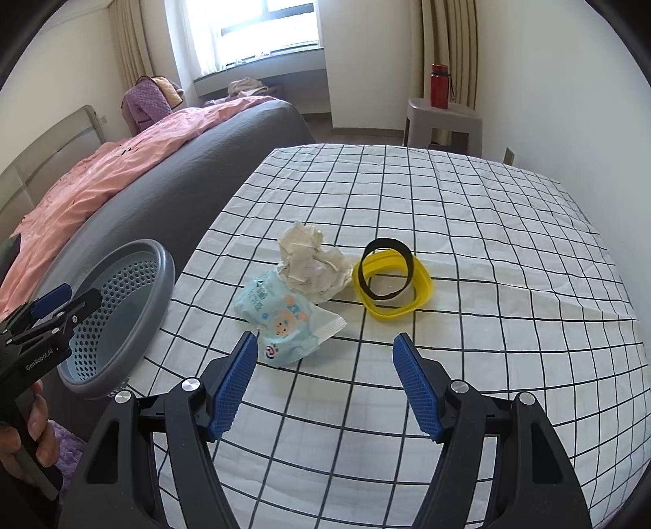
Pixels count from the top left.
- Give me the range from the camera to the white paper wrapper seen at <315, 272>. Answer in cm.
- The depth is 20.6 cm.
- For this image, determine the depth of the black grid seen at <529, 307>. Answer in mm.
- 200 mm or so.
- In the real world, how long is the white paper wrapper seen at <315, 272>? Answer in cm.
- I'd put the white paper wrapper seen at <315, 272> at 7.0 cm.
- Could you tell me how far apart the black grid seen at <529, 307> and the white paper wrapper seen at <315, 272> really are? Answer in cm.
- ~23.1 cm
